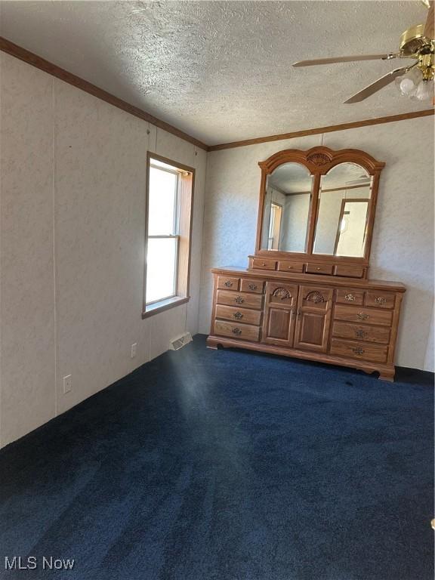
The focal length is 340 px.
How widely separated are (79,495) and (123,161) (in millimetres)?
2344

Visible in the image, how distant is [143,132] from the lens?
300cm

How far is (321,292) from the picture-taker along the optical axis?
3.45 metres

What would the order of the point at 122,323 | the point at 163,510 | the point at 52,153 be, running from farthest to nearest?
1. the point at 122,323
2. the point at 52,153
3. the point at 163,510

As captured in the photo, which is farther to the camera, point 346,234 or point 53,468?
point 346,234

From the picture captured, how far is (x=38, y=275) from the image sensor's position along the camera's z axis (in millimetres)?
2152

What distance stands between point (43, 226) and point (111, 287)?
811 millimetres

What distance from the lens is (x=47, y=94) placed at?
2.07 m

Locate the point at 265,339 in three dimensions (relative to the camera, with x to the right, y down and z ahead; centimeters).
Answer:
(52, 54, 372)

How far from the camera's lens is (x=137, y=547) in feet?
4.88

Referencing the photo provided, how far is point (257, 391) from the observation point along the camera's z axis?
2.96m

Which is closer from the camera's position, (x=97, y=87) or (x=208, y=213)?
(x=97, y=87)

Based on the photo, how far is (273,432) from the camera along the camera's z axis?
7.78ft

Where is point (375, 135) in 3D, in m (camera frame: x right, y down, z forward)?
(1.61, -1.57, 3.48)

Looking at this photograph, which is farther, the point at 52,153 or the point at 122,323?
the point at 122,323

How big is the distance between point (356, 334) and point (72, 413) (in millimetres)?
2618

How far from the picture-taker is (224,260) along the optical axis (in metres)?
4.30

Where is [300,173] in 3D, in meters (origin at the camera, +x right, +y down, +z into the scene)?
(0.91, -1.28, 3.74)

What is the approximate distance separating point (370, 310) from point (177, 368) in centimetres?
195

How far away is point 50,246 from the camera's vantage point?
222cm

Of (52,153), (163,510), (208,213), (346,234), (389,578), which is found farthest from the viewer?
(208,213)

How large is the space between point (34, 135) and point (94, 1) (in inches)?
32.2

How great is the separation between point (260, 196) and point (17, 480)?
337 centimetres
